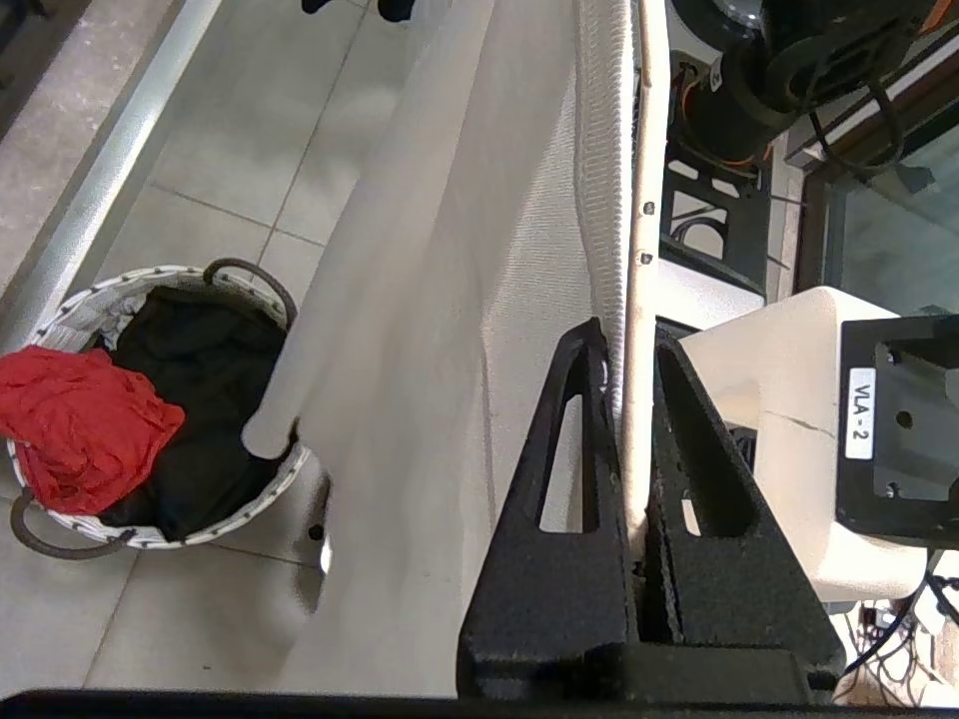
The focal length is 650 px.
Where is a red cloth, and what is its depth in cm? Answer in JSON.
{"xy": [59, 400], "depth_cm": 75.0}
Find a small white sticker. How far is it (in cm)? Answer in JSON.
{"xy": [858, 447], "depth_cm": 27.5}
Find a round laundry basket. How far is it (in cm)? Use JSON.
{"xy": [90, 313], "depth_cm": 82.5}
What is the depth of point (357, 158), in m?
1.385
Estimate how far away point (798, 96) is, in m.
0.526
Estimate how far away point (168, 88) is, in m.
1.081
